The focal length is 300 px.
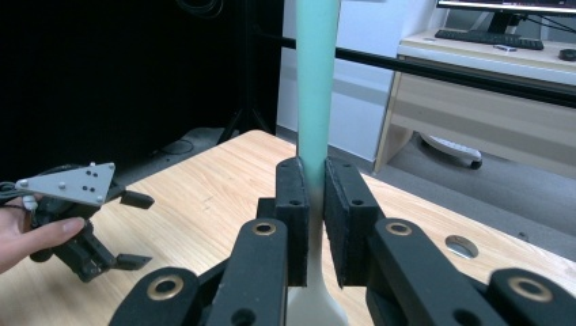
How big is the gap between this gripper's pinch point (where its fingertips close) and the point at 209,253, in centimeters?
38.4

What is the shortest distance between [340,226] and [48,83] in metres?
1.36

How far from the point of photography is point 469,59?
119.5 centimetres

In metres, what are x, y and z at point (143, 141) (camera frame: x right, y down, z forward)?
(-0.725, -0.104, 1.481)

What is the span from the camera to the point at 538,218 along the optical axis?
4.834 ft

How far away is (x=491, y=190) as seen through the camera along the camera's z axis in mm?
1654

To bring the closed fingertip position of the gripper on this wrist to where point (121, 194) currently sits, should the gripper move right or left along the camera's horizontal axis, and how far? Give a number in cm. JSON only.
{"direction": "left", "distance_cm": 23.6}

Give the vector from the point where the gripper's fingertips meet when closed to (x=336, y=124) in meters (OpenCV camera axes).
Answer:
(0.279, -0.233, 1.633)

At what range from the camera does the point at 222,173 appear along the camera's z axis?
0.63m

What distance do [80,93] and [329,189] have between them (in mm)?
1386

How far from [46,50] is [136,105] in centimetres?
39.5

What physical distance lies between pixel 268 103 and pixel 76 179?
1.47 m

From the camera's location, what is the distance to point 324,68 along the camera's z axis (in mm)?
82

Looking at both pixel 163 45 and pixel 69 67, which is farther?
pixel 163 45

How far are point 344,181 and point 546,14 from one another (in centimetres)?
173.5

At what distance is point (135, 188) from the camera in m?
0.57

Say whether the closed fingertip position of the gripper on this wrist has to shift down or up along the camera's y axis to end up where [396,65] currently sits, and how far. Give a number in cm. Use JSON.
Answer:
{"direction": "up", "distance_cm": 37.6}

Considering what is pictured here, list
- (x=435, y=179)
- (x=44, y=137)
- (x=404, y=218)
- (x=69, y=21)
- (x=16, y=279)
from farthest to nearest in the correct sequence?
(x=435, y=179) → (x=44, y=137) → (x=69, y=21) → (x=404, y=218) → (x=16, y=279)

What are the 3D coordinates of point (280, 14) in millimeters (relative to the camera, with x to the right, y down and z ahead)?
(-34, -725, 1437)

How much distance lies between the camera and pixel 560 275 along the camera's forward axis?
1.451 feet

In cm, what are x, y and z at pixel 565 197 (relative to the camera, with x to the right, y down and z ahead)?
(154.7, 19.5, 163.1)

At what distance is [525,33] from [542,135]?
0.89 m

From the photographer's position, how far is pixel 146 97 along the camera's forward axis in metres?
1.40

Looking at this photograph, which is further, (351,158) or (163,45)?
(351,158)

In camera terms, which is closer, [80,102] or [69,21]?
[69,21]

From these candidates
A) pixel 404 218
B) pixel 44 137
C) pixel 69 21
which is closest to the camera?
pixel 404 218

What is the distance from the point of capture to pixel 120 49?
1217 millimetres
